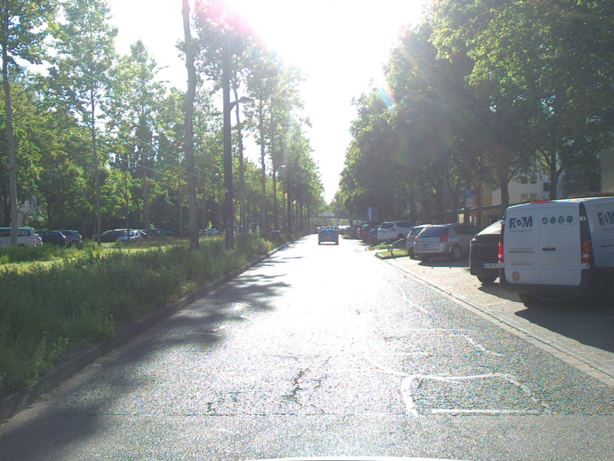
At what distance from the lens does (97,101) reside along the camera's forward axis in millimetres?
42732

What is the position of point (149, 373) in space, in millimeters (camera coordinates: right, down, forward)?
(-1641, 1424, 6530)

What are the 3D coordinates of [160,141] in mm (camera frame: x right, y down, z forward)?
(-15625, -9061, 66985)

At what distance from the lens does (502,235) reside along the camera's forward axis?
36.9 feet

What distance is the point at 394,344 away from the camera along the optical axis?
8.11 m

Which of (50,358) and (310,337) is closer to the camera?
(50,358)

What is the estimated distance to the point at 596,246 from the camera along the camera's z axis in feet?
31.0

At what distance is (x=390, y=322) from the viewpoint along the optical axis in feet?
32.9

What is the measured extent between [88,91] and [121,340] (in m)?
35.6

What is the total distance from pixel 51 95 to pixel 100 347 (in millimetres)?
36179

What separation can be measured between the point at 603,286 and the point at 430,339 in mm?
3835

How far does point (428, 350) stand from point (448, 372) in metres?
0.97

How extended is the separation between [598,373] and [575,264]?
13.6 feet

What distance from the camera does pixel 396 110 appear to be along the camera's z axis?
147 ft

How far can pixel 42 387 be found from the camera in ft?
18.4

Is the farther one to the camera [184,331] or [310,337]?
[184,331]

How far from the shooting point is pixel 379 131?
52.9 m

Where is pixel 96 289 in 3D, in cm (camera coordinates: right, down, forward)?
(-344, 92, 1030)

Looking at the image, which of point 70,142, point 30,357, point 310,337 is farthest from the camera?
point 70,142

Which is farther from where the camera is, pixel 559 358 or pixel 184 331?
pixel 184 331

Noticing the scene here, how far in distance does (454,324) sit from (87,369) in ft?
18.7

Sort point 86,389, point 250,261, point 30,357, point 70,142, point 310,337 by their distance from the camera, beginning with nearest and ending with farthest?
point 30,357, point 86,389, point 310,337, point 250,261, point 70,142

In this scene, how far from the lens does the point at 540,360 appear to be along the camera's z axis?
709cm
